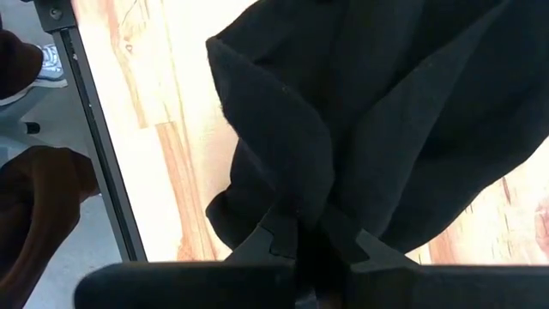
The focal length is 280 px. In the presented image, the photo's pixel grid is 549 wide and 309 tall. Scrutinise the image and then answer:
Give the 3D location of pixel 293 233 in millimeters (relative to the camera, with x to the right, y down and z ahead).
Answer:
(5, 20, 71)

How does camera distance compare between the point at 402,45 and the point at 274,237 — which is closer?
the point at 274,237

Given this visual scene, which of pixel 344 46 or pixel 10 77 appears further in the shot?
pixel 10 77

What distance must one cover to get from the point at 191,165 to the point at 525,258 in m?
0.284

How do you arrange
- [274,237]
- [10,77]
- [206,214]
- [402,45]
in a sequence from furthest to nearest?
[10,77], [206,214], [402,45], [274,237]

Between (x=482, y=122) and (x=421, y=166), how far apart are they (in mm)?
47

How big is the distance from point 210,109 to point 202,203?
2.93 inches

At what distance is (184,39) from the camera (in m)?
0.207

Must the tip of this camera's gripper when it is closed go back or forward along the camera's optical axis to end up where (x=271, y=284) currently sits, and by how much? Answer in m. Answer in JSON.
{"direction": "back", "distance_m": 0.074}

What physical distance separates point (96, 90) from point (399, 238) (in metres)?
0.246

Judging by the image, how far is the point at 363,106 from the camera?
14.6 cm

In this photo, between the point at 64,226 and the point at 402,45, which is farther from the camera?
the point at 64,226

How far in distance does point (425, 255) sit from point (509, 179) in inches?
3.52

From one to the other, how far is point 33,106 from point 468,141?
103.8 cm

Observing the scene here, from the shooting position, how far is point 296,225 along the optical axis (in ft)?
0.251

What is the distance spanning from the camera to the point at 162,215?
222 millimetres

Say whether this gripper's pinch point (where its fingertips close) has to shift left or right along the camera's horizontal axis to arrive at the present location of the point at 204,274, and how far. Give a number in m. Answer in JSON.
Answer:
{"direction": "left", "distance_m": 0.020}

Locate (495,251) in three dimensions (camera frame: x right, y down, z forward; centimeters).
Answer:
(18.2, 7.8, 22.8)

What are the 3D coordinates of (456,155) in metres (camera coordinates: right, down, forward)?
(0.117, 0.000, 0.179)

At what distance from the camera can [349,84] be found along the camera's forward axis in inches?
5.77

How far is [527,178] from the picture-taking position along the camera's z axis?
0.725ft

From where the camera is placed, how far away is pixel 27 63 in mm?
644

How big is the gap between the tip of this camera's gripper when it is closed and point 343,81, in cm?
7.4

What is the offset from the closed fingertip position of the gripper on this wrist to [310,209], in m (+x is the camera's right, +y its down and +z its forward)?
(0.000, -0.002, -0.021)

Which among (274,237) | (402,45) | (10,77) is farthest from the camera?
(10,77)

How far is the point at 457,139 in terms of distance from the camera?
17.7 cm

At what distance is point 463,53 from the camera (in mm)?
156
